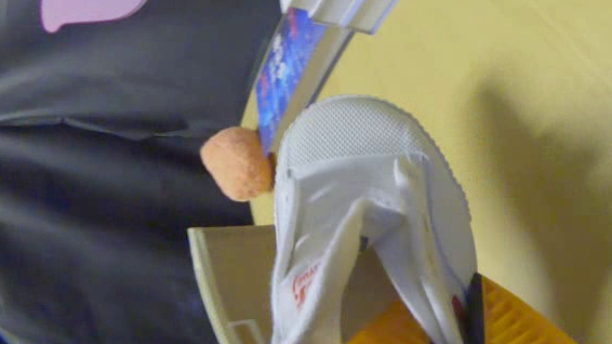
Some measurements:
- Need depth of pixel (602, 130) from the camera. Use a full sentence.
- The z-distance from the camera to pixel (602, 130) is 0.140 m.
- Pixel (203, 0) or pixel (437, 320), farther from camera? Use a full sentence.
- When pixel (203, 0) and pixel (437, 320) are compared by camera distance, the farther is pixel (203, 0).
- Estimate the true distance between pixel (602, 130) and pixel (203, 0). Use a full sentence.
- The Euclidean distance from pixel (602, 130) to pixel (203, 0) measures 0.767 m.
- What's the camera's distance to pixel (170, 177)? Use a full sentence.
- The estimated depth of pixel (170, 177) from the camera is 0.947 m.
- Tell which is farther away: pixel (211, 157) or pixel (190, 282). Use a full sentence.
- Comparing pixel (190, 282) and pixel (211, 157), the more distant object is pixel (190, 282).
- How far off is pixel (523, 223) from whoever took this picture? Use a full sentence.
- The camera sees pixel (523, 223) at a depth of 0.194 m.
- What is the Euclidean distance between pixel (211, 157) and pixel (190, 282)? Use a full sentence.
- distance from pixel (211, 157) to pixel (190, 282) is roughly 0.382 m
